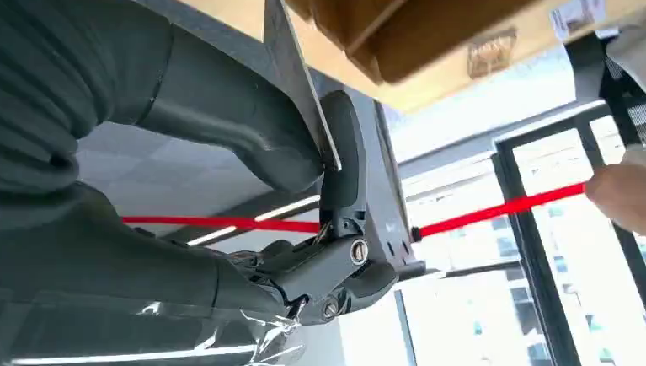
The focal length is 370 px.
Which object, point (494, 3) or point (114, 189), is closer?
point (494, 3)

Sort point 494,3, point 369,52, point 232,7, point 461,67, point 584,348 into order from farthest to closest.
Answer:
point 584,348 → point 461,67 → point 232,7 → point 369,52 → point 494,3

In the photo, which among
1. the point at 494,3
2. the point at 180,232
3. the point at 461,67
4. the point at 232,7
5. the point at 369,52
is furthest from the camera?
the point at 180,232

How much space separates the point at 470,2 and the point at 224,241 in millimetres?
4354

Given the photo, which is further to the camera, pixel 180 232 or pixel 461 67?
pixel 180 232

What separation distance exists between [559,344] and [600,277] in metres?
0.665

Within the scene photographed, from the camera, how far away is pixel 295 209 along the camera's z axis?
12.362 ft

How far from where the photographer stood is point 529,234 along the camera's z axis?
3269 mm

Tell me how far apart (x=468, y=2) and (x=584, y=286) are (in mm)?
3733

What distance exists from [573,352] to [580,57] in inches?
126.82

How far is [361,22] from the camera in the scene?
0.201 meters

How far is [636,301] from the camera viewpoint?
111.15 inches

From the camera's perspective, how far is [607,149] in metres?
2.944

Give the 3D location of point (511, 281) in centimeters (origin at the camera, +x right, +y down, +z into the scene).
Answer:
(185.3, 96.5, 351.8)

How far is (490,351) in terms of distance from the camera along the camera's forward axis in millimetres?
3578

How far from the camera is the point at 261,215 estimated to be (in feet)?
13.048

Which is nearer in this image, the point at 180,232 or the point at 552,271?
the point at 552,271

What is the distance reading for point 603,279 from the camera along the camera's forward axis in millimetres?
2982

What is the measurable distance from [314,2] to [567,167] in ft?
12.592

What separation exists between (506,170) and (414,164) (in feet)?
2.902

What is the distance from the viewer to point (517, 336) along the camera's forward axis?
3438 millimetres

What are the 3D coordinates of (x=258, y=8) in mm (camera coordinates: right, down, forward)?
(-58, -159, 331)

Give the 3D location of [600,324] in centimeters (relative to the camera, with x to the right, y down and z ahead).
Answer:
(230.5, 117.6, 294.9)
